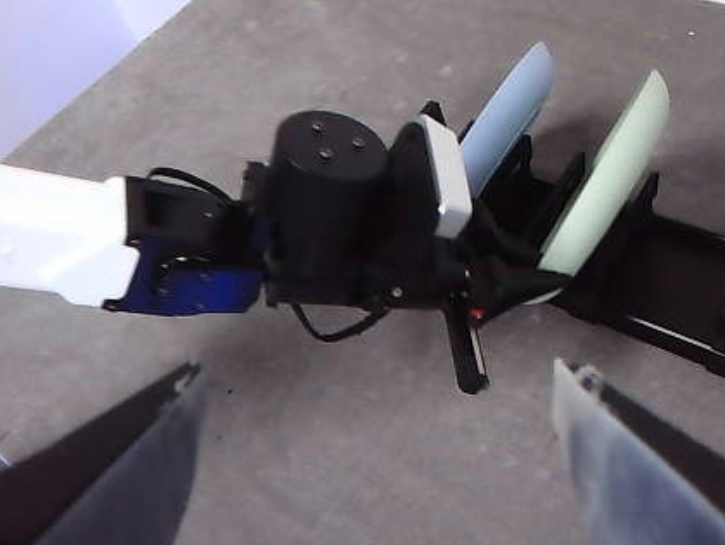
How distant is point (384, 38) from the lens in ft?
3.032

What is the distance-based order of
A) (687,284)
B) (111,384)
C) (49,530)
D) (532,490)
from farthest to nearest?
(111,384) > (687,284) > (532,490) > (49,530)

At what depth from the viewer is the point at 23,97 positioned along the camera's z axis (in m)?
1.517

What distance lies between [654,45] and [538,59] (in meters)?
0.274

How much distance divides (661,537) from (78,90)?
1.670m

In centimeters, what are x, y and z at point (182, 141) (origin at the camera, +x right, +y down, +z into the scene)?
(-20.6, -15.1, 89.7)

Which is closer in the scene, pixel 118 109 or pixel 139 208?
pixel 139 208

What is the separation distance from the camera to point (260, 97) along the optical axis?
0.913 metres

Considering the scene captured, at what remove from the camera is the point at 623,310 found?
0.614 m

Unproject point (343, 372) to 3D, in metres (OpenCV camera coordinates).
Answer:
(-0.016, 0.085, 0.665)

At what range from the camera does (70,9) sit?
151.2cm

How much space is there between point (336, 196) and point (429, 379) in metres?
0.268

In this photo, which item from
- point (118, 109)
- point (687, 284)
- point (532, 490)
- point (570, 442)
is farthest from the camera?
point (118, 109)

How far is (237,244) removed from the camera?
455 millimetres

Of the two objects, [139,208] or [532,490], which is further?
[532,490]

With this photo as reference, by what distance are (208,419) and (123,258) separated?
27.8 centimetres

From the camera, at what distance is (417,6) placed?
94.8 centimetres

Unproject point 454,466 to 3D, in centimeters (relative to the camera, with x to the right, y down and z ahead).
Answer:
(6.9, 14.5, 59.2)

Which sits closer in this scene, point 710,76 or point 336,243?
point 336,243

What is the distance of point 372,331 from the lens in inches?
26.80

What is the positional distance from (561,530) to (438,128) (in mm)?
295

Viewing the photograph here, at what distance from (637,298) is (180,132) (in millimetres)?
548

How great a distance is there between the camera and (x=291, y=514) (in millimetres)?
603
